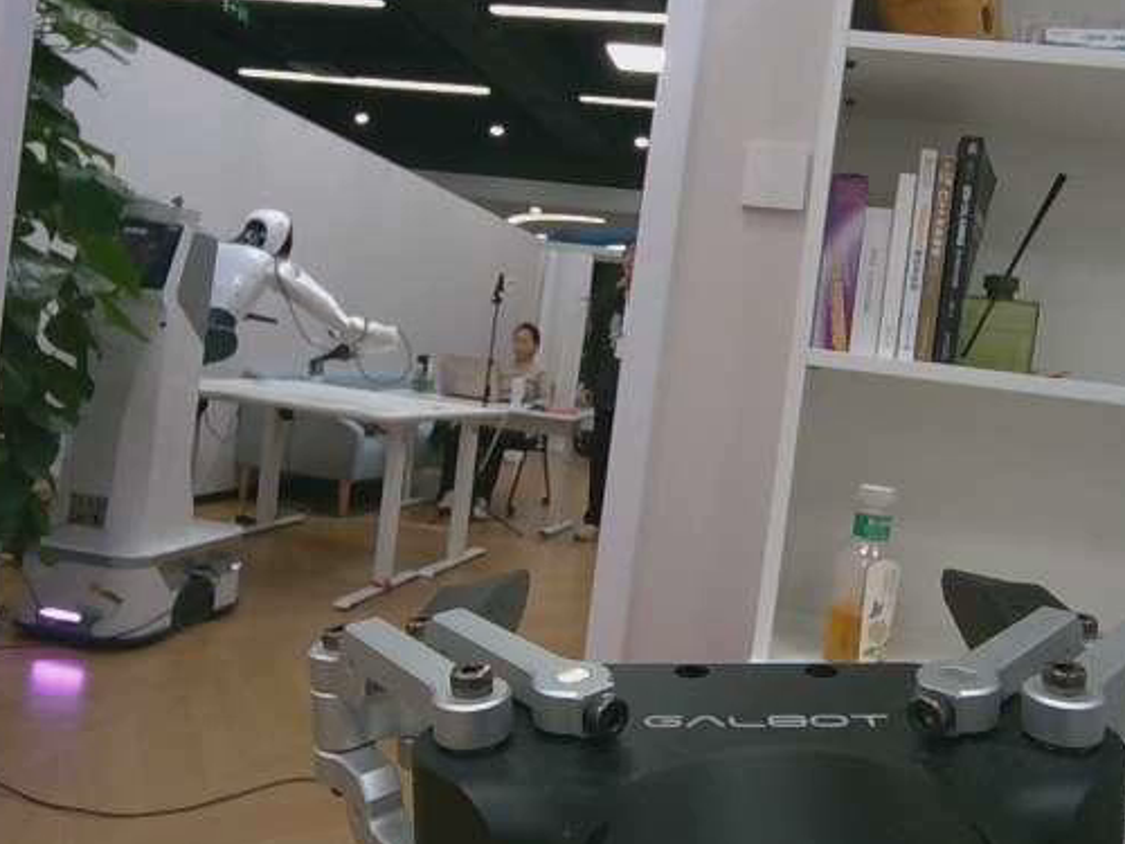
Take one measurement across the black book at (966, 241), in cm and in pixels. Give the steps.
Physical size ≈ 24.7 cm
Opposite edges: (953, 360), (979, 139)
Size in the image = √((979 - 953)² + (360 - 139)²) = 223 px
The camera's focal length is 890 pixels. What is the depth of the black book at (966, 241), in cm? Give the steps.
Depth = focal length × physical size / size in the image = 890 × 24.7 / 223 = 98.6 cm
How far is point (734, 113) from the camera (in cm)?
121.5
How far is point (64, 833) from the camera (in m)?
1.719
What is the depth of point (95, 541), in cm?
257.8
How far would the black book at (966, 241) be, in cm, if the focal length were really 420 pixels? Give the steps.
Depth = focal length × physical size / size in the image = 420 × 24.7 / 223 = 46.5 cm
